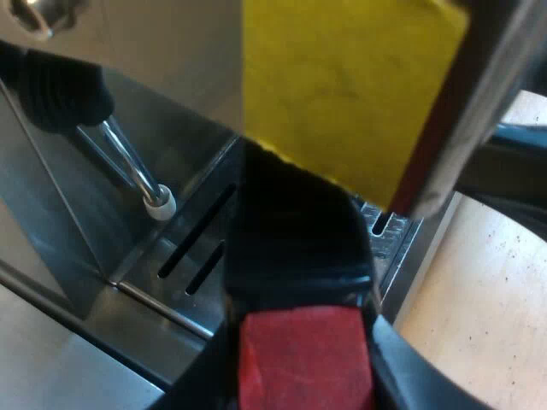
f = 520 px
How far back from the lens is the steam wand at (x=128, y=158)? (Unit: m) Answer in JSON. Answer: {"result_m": 0.207}
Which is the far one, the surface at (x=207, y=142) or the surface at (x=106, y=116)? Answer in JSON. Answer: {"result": "surface at (x=207, y=142)"}
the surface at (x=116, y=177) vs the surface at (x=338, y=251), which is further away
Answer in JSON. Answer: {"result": "surface at (x=116, y=177)"}
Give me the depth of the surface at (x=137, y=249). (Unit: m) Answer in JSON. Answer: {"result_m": 0.261}
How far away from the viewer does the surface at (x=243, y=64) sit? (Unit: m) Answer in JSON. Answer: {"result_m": 0.068}
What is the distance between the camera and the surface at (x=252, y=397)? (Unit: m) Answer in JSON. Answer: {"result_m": 0.083}
